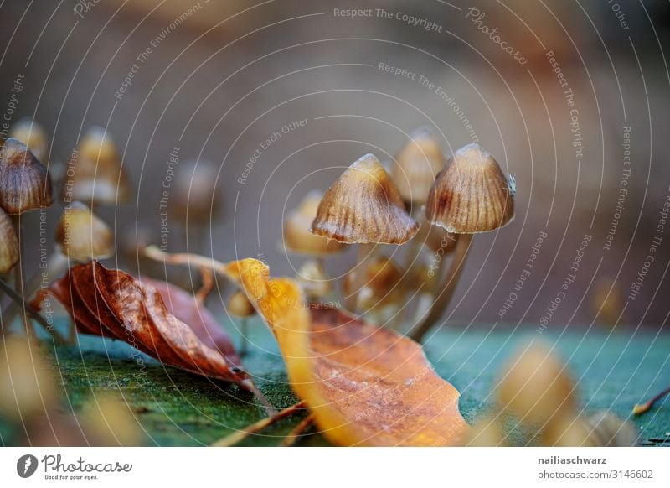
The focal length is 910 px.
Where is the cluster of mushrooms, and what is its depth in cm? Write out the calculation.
Location: (398, 224)
Edge pixels: (304, 286), (500, 170)
Size in the image = √((500 − 304)² + (286 − 170)²) = 228 px
Real size ≈ 4.5 cm
Distance = focal length × real size / size in the image = 910 × 4.5 / 228 = 18.0 cm
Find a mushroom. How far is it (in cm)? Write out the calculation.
Location: (465, 212)
Edge pixels: (420, 340), (483, 148)
Size in the image = √((483 − 420)² + (340 − 148)²) = 202 px
Real size ≈ 3.7 cm
Distance = focal length × real size / size in the image = 910 × 3.7 / 202 = 16.7 cm
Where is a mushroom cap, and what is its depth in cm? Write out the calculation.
Location: (364, 207)
Edge pixels: (322, 199), (418, 224)
Size in the image = √((418 − 322)² + (224 − 199)²) = 99 px
Real size ≈ 1.8 cm
Distance = focal length × real size / size in the image = 910 × 1.8 / 99 = 16.5 cm
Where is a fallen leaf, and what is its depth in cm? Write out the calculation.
Location: (353, 370)
Edge pixels: (226, 271), (452, 443)
Size in the image = √((452 − 226)² + (443 − 271)²) = 284 px
Real size ≈ 5.5 cm
Distance = focal length × real size / size in the image = 910 × 5.5 / 284 = 17.6 cm
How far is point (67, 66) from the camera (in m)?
0.19
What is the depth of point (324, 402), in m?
0.17
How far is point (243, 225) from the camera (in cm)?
20.5
